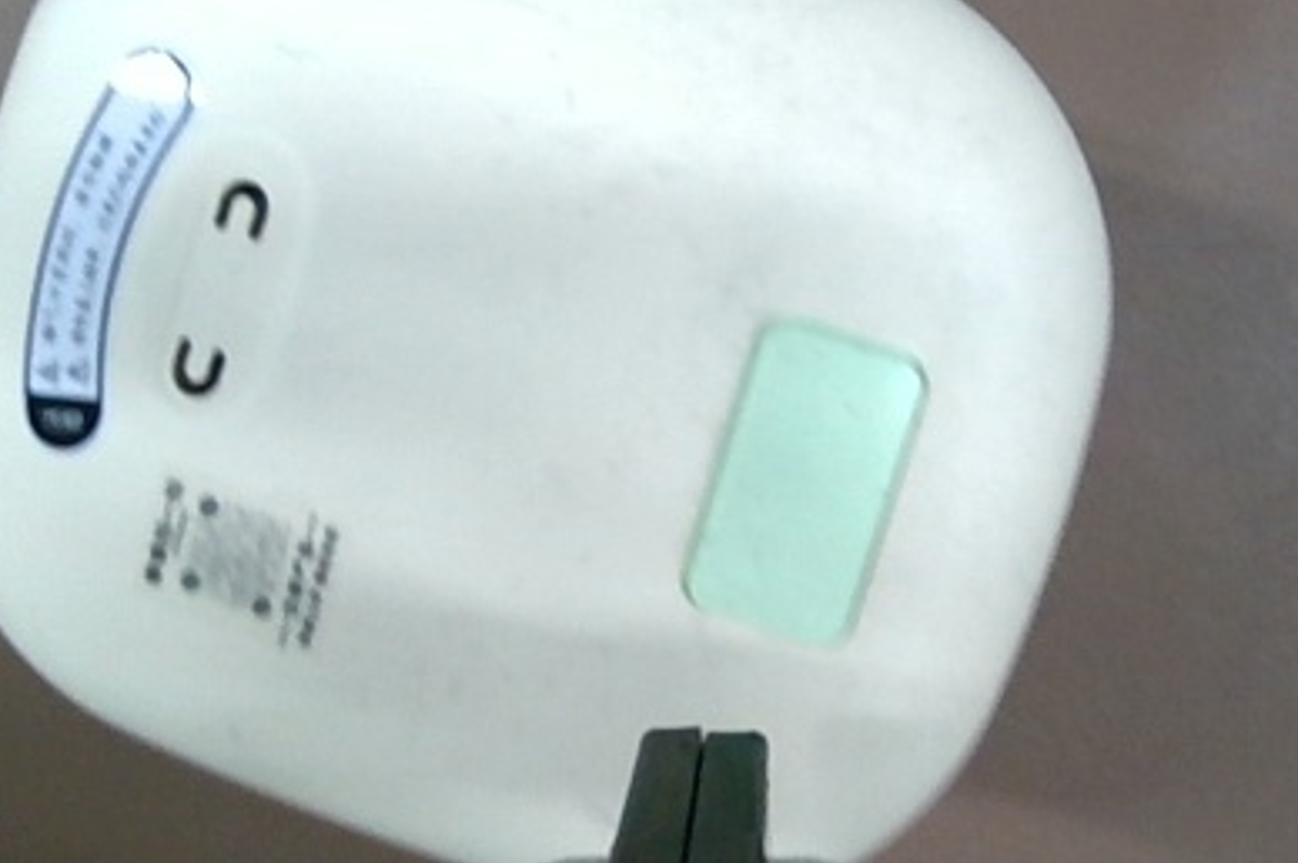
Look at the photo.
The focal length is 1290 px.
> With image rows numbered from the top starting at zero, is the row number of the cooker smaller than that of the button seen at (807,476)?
yes
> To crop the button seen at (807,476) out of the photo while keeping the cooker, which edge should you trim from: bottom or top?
bottom
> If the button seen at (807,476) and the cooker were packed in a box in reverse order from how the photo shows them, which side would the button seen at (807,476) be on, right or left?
left
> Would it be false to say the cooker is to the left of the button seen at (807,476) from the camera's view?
no
